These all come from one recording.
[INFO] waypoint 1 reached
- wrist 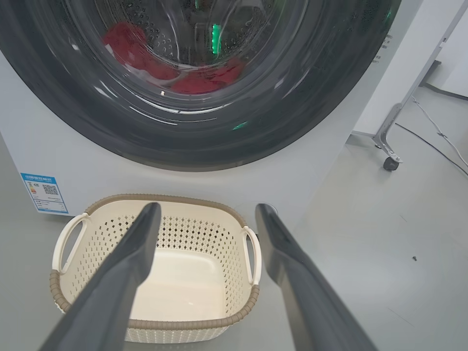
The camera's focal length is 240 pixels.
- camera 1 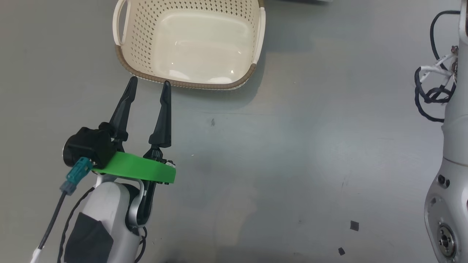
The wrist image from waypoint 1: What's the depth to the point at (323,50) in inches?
11.1 inches
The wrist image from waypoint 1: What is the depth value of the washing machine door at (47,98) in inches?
11.1 inches
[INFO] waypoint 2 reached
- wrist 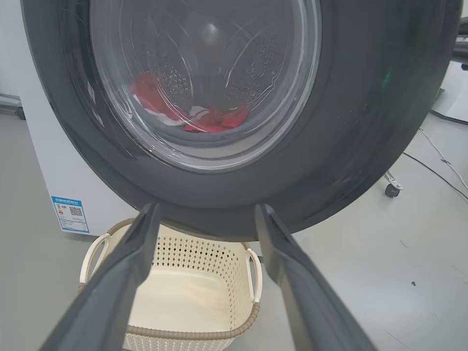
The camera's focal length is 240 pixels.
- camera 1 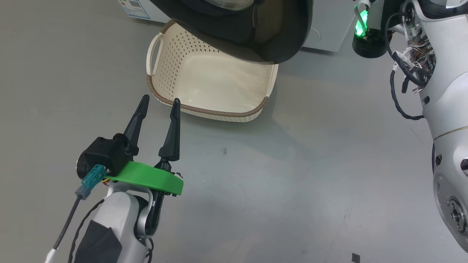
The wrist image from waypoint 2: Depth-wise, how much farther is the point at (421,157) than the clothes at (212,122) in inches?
41.8 inches
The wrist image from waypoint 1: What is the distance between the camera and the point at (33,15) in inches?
9.4 inches
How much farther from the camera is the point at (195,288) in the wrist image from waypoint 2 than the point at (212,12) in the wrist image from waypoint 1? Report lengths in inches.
6.9 inches
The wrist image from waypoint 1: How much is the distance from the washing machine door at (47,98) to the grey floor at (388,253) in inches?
30.4 inches
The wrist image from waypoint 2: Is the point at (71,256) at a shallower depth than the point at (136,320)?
no
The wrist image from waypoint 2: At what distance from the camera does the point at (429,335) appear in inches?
21.5 inches
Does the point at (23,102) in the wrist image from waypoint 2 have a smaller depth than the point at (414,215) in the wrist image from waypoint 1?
yes
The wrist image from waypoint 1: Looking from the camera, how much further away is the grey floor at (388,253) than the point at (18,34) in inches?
15.6 inches
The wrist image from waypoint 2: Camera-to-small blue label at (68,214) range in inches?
18.6 inches
